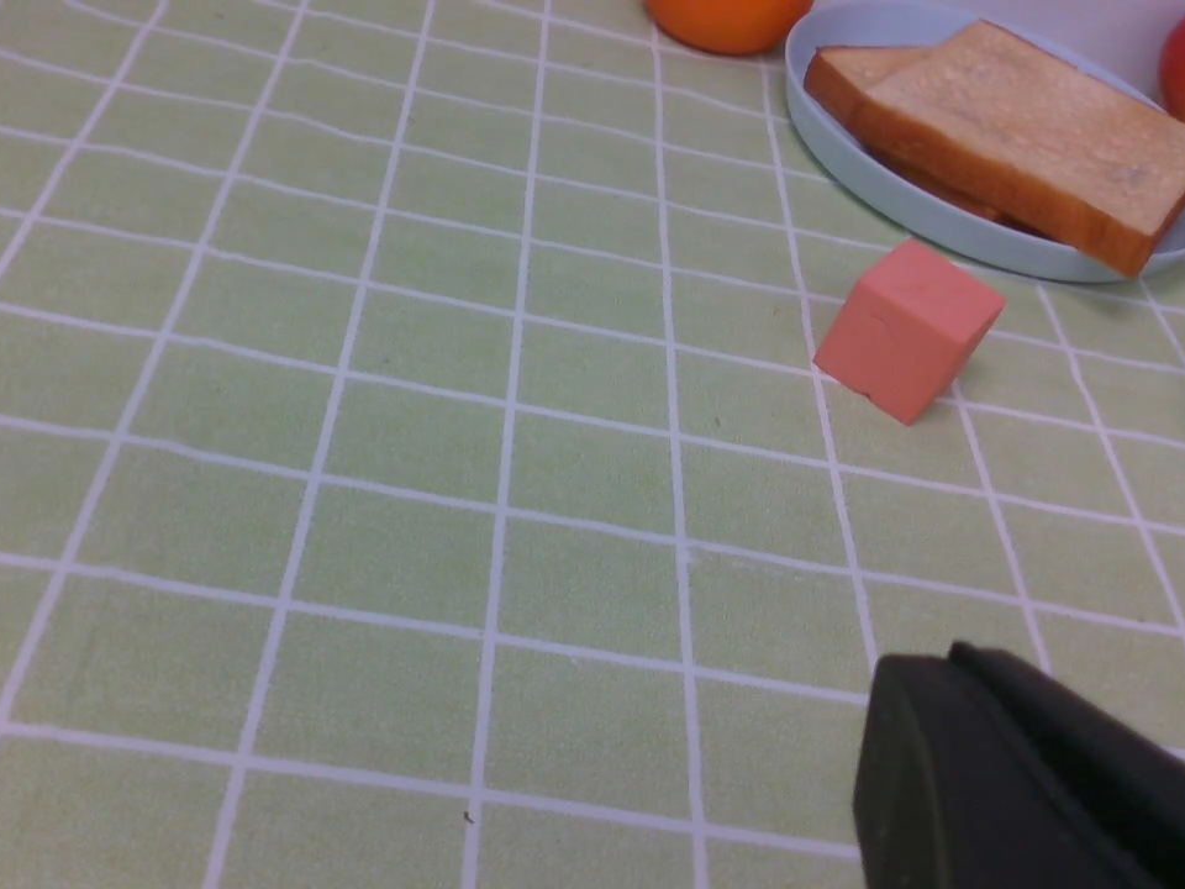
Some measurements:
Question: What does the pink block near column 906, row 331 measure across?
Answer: 39 mm

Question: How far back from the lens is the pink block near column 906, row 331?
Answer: 330 mm

